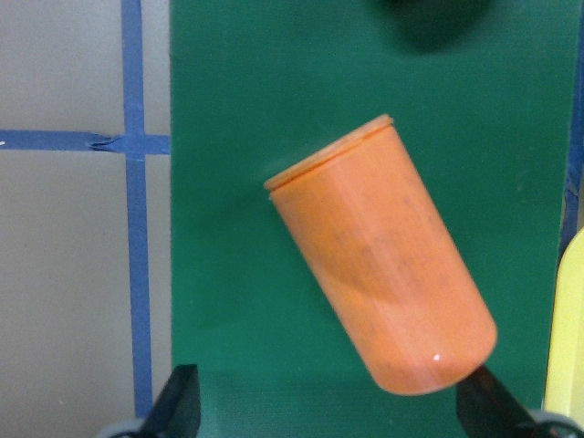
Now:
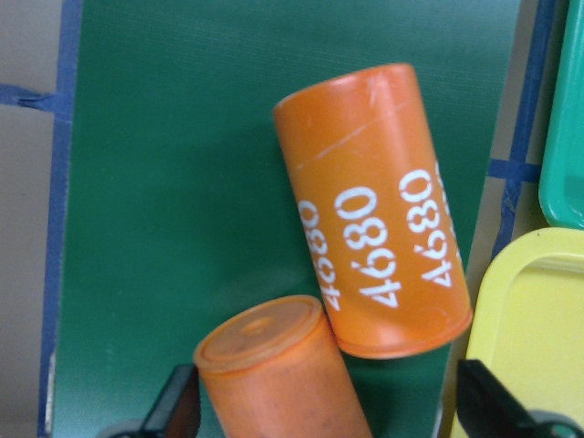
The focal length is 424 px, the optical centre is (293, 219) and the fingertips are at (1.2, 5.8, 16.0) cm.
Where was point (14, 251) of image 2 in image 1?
[99, 287]
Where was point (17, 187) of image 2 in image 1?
[97, 227]
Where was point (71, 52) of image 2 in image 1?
[136, 94]
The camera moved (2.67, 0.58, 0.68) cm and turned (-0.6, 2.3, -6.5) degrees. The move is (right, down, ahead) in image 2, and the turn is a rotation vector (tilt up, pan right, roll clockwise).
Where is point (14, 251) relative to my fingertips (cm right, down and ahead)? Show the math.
In image 1: (99, 287)
Lens distortion: small
Corrected for the turn = (99, 287) rotated by (0.6, -2.3, 6.5) degrees = (72, 260)
Parallax in x = 72 − 14 = 58 px
Pixels from centre = 72 − 293 = -221 px
Depth = (focal length × move right − pixels from centre × move ahead) ÷ parallax = (424 × 2.67 − (-221) × 0.68) ÷ 58 = (1132.08 − (-150.28)) ÷ 58 = 1282.36 ÷ 58 = 22.1 cm
Right of the camera = (x − centre x) × depth ÷ focal length = (14 − 293) × 22.1 ÷ 424 = -14.5 cm
Down from the camera = (y − centre y) × depth ÷ focal length = (251 − 219) × 22.1 ÷ 424 = 1.7 cm
Offset = (right, down, depth) − fingertips = (-14.5, 1.7, 22.1) − (1.2, 5.8, 16.0) = (-15.7, -4.1, 6.1) cm
Between the fingers? no
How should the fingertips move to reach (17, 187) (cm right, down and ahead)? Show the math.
In image 1: (97, 227)
Lens distortion: small
Corrected for the turn = (97, 227) rotated by (0.6, -2.3, 6.5) degrees = (77, 199)
Parallax in x = 77 − 17 = 60 px
Pixels from centre = 77 − 293 = -216 px
Depth = (focal length × move right − pixels from centre × move ahead) ÷ parallax = (424 × 2.67 − (-216) × 0.68) ÷ 60 = (1132.08 − (-146.88)) ÷ 60 = 1278.96 ÷ 60 = 21.3 cm
Right of the camera = (x − centre x) × depth ÷ focal length = (17 − 293) × 21.3 ÷ 424 = -13.9 cm
Down from the camera = (y − centre y) × depth ÷ focal length = (187 − 219) × 21.3 ÷ 424 = -1.6 cm
Offset = (right, down, depth) − fingertips = (-13.9, -1.6, 21.3) − (1.2, 5.8, 16.0) = (-15.1, -7.4, 5.3) cm
Between the fingers? no
